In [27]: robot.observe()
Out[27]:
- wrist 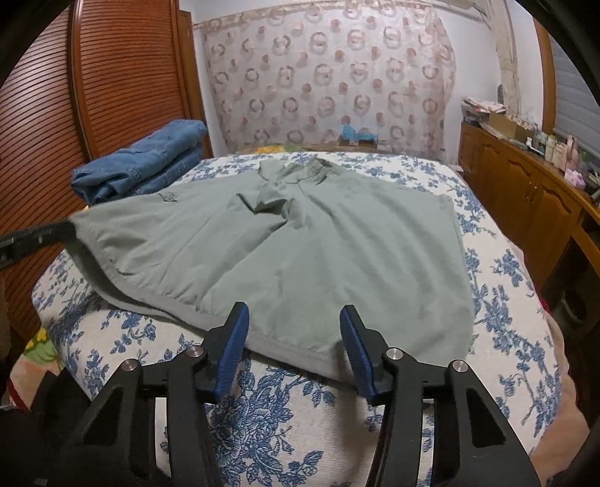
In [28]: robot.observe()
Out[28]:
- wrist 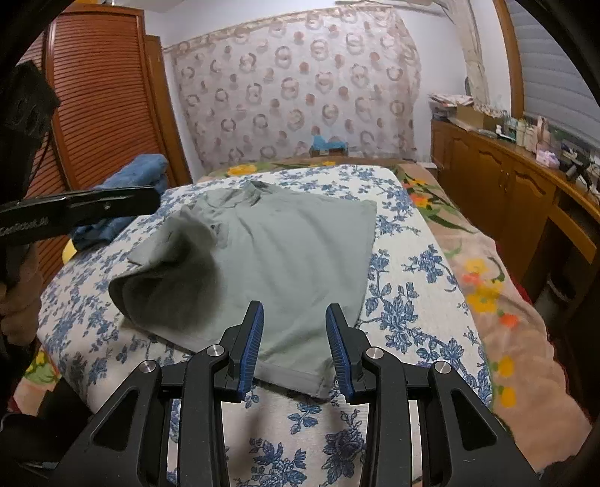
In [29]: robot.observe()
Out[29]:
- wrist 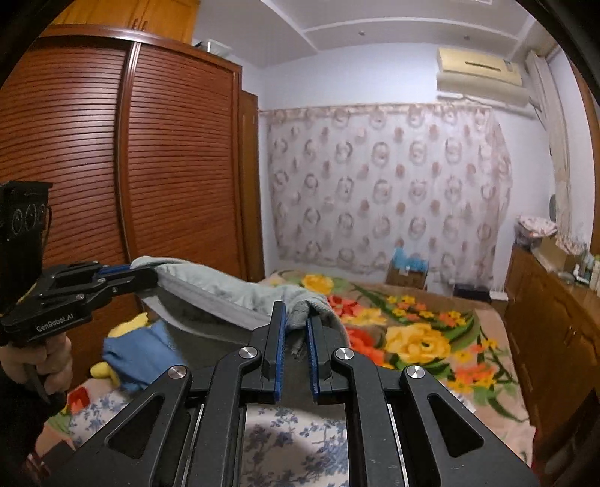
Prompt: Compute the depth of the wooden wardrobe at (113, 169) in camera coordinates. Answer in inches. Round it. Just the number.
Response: 26

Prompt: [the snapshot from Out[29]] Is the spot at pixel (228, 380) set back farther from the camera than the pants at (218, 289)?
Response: No

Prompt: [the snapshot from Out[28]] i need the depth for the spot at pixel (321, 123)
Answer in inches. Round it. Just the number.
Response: 72

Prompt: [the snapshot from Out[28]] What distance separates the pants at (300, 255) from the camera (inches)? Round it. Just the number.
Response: 9

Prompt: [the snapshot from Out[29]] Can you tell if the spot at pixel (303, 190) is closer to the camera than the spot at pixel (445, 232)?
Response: No

